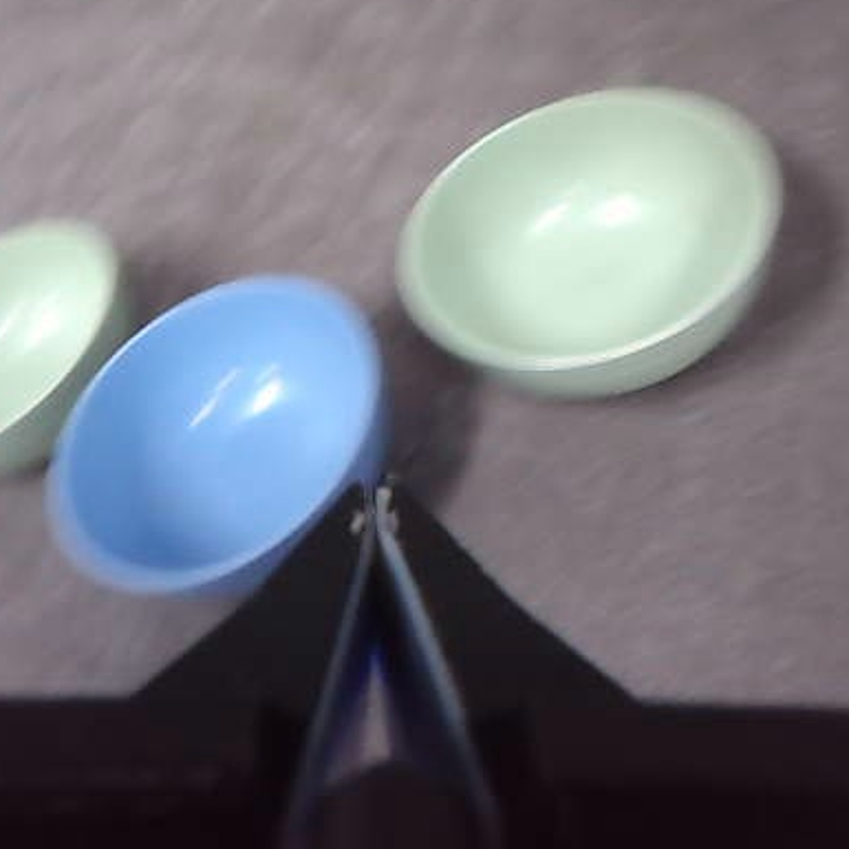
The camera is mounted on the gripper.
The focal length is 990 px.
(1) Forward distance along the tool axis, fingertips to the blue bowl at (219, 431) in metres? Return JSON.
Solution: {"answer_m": 0.273}
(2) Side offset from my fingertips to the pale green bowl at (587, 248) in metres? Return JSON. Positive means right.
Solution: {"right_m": 0.091}
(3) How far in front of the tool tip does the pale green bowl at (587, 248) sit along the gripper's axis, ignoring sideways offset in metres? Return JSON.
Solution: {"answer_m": 0.292}
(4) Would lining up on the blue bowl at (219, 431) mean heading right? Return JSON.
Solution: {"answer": false}
